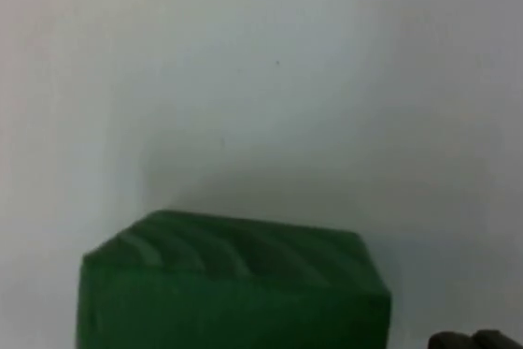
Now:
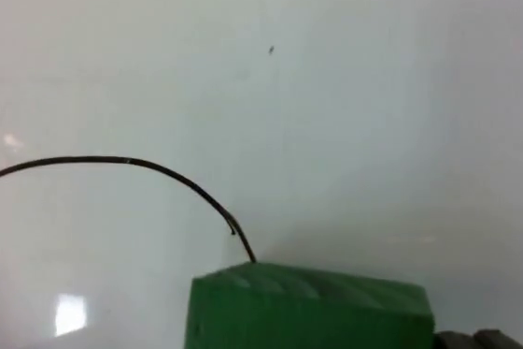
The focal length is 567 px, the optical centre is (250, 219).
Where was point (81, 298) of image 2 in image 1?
out of view
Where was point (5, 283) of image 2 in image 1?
out of view
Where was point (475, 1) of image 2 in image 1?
out of view
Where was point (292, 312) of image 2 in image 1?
moved
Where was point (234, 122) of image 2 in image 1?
out of view
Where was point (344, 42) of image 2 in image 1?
out of view
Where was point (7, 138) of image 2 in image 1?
out of view
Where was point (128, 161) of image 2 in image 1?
out of view
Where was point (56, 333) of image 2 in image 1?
out of view
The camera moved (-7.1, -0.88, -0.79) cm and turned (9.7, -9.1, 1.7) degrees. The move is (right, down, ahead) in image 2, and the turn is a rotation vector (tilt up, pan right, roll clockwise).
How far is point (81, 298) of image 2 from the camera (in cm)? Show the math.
Match in image 1: out of view, so can't triangulate
Estimated depth ~ 18.0 cm
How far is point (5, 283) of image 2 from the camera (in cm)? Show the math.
Match in image 1: out of view, so can't triangulate
Estimated depth ~ 18.8 cm
